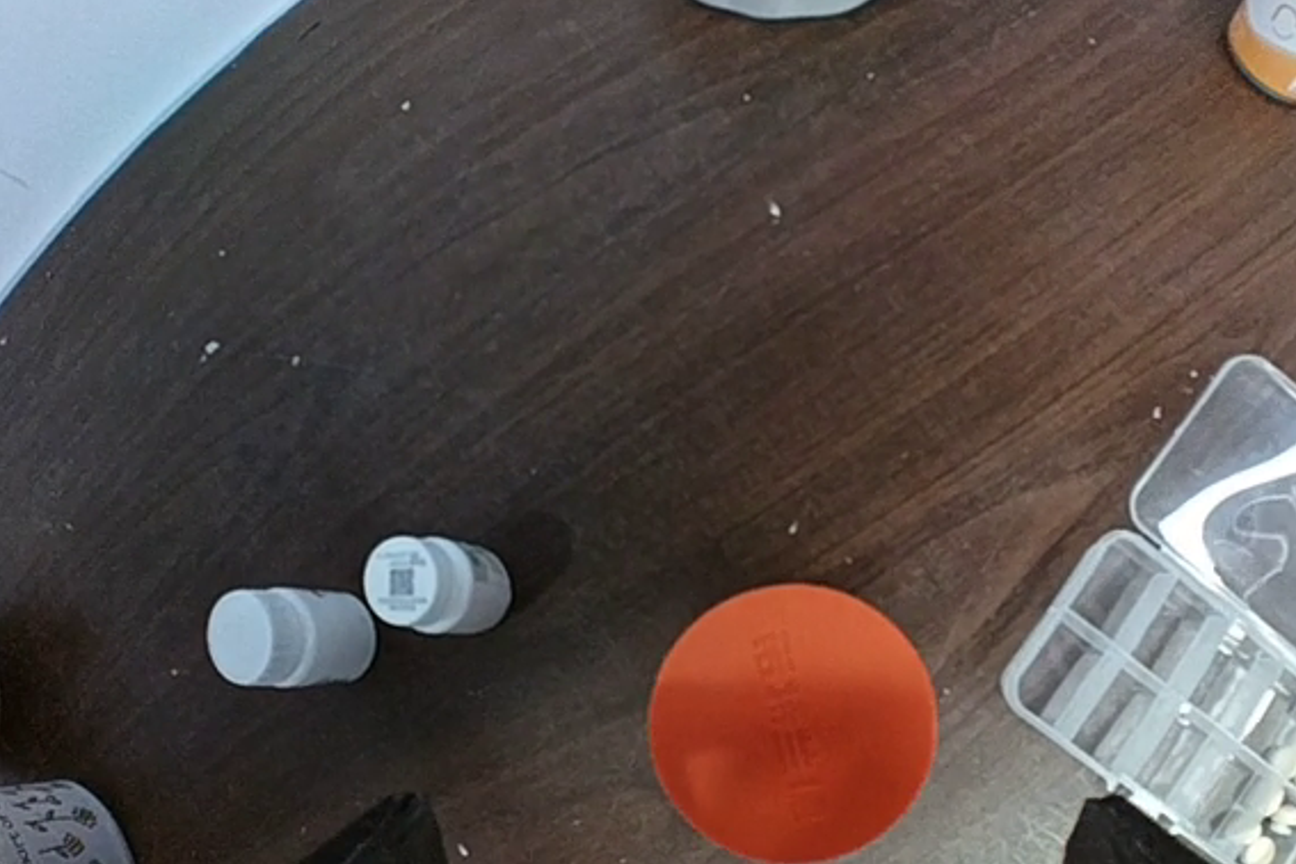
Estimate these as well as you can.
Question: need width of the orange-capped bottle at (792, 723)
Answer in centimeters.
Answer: around 5.1 centimeters

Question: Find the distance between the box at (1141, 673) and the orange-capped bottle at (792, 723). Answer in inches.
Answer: around 5.7 inches

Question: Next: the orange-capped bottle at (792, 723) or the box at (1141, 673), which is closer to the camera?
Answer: the orange-capped bottle

